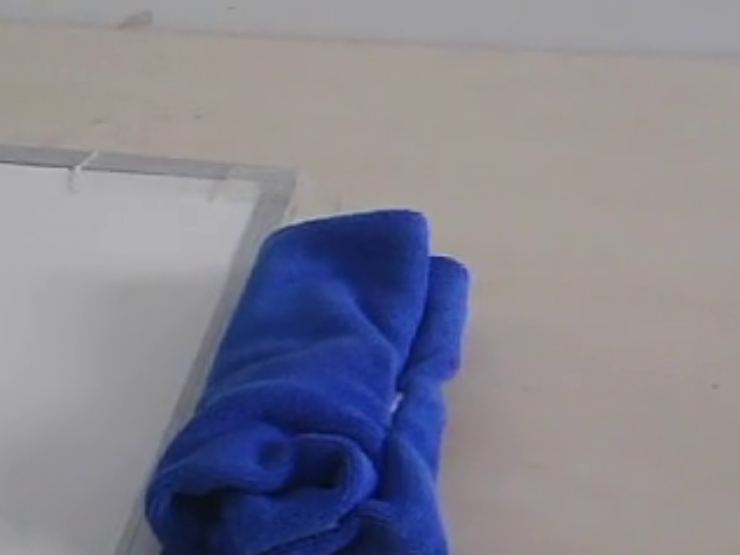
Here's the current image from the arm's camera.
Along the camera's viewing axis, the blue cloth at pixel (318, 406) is 34.1 cm out.
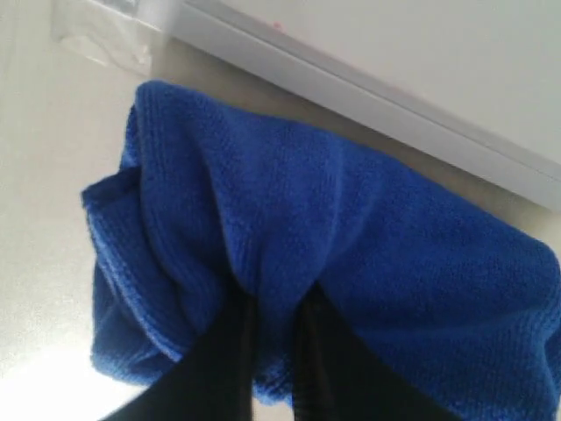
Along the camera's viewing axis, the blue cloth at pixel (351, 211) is 12.0 cm out.
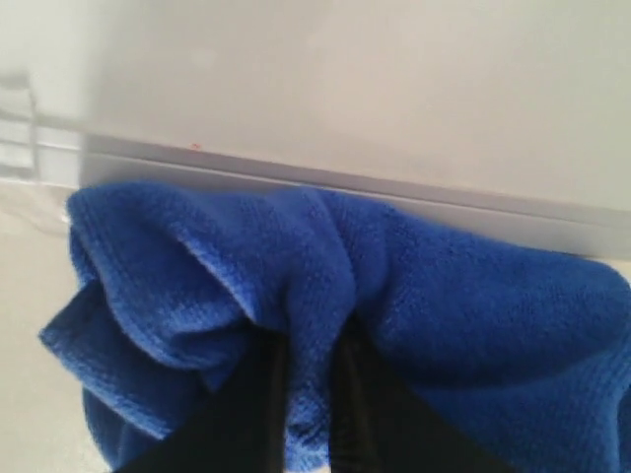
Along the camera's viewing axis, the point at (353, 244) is 13.1 cm out.
